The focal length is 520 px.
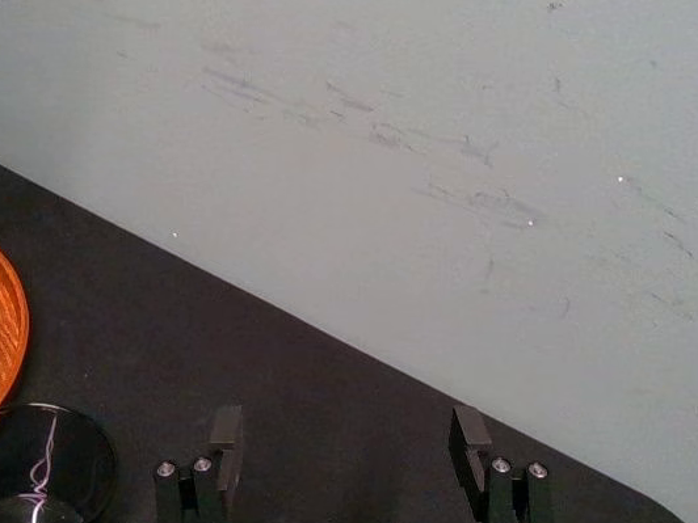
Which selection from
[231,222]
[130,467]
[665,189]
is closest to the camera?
[130,467]

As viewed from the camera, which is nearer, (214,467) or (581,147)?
(214,467)

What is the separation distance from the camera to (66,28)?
417 millimetres

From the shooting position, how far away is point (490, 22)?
341 mm

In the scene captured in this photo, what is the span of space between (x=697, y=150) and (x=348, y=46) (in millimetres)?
240

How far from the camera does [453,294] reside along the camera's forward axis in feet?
1.348

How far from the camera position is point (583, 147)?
0.353 metres

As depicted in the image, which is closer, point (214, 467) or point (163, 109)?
point (214, 467)

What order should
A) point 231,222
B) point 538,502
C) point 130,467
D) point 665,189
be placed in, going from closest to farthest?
point 538,502 < point 130,467 < point 665,189 < point 231,222

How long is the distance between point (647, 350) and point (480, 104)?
0.221 meters

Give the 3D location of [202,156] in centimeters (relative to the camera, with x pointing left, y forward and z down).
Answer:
(12.1, 42.4, -8.7)

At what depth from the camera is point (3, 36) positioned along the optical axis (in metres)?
0.435

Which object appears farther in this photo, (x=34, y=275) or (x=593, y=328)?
(x=593, y=328)

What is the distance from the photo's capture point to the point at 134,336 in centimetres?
34.5

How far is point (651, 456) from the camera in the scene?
41.8 cm

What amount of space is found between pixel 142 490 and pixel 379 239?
243 mm

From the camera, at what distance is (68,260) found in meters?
0.390

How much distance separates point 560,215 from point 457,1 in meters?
0.162

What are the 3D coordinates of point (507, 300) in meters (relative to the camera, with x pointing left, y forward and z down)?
(-0.121, 0.402, 0.030)

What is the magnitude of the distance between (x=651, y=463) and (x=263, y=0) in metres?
0.469

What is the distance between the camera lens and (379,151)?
0.388m

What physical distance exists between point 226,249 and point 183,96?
13.1 centimetres

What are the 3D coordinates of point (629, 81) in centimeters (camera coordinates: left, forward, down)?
(-17.7, 33.3, -11.4)
